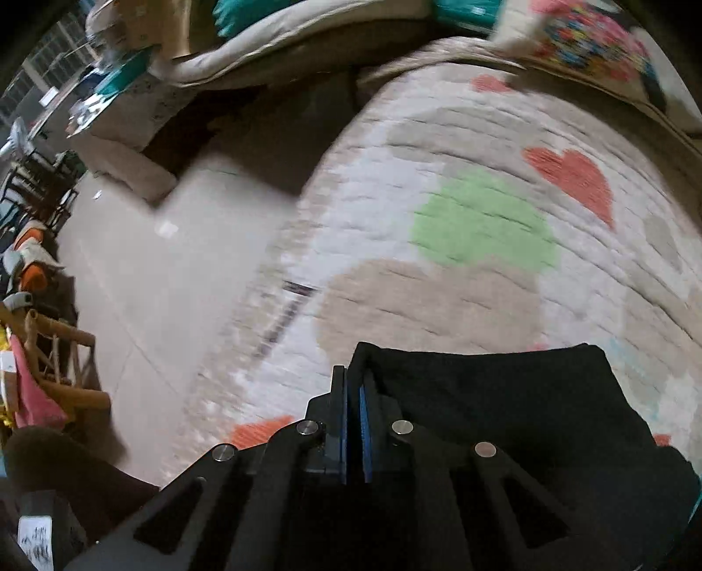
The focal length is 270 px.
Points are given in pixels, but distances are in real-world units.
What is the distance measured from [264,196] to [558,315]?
705mm

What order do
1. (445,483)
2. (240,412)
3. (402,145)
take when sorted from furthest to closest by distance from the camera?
1. (402,145)
2. (240,412)
3. (445,483)

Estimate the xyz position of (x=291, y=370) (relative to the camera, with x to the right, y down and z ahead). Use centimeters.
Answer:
(-3.4, 4.1, 16.0)

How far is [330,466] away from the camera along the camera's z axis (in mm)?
65

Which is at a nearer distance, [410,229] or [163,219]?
[410,229]

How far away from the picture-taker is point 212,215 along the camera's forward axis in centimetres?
69.4

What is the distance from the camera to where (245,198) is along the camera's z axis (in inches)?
26.78

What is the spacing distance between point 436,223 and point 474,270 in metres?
0.039

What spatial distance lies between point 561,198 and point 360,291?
17.4cm

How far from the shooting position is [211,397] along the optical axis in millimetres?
186

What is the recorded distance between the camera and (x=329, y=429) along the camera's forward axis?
0.080m

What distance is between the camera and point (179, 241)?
0.702 m

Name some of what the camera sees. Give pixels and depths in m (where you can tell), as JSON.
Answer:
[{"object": "patterned cushion", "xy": [588, 39]}, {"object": "pants", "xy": [505, 408], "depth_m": 0.117}, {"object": "floor", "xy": [144, 264], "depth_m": 0.723}, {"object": "wooden chair", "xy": [57, 364]}, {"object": "quilted mat", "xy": [438, 175], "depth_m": 0.174}]

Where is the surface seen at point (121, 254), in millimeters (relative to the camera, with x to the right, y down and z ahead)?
(-891, -187, 775)

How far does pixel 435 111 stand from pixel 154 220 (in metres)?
0.984

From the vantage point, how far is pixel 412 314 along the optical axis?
5.85 inches

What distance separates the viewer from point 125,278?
733 mm

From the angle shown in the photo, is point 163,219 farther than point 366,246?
Yes
